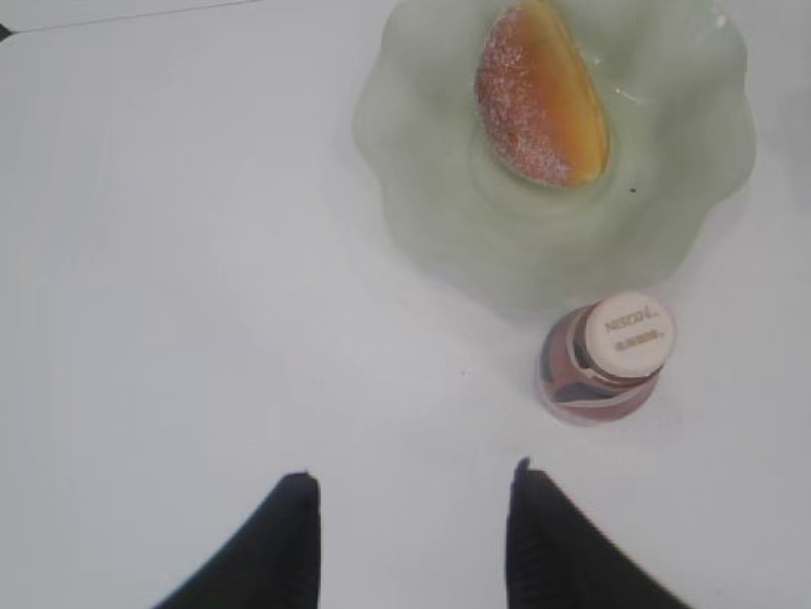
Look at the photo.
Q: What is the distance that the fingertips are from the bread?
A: Around 13 inches.
